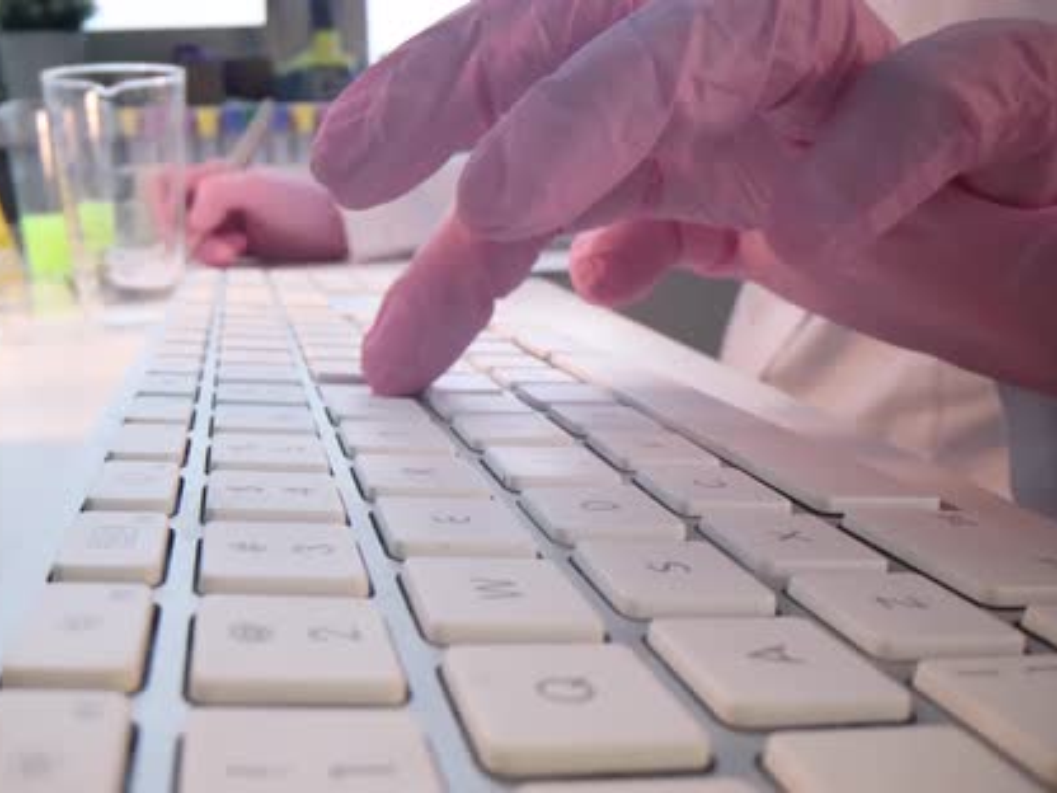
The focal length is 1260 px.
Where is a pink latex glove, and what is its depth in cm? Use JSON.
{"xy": [255, 214], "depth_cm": 71.5}
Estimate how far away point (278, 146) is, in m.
0.89
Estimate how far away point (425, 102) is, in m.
0.34
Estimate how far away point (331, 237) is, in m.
0.73
